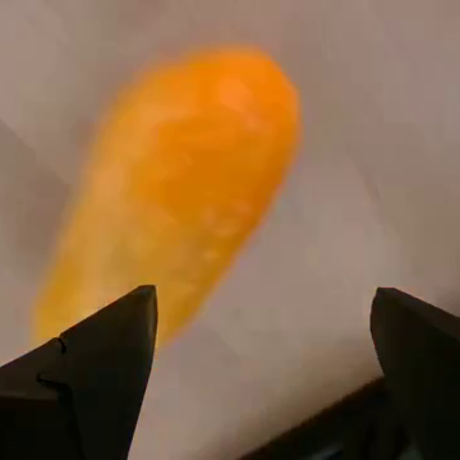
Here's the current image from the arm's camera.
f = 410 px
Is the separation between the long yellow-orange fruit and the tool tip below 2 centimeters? no
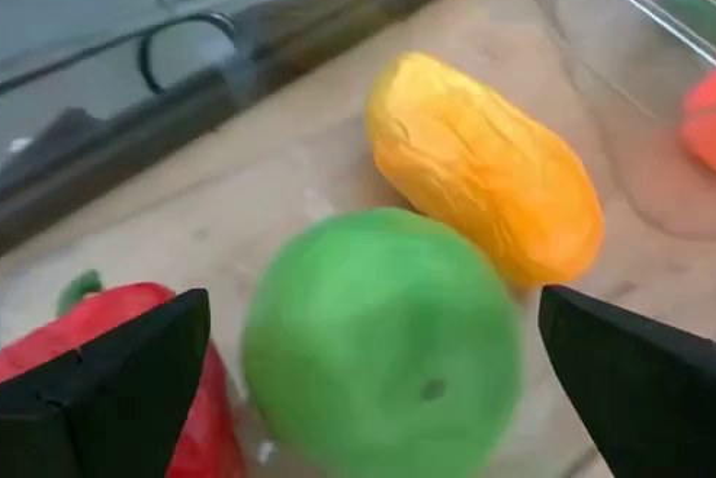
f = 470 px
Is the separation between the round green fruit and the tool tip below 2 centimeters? yes
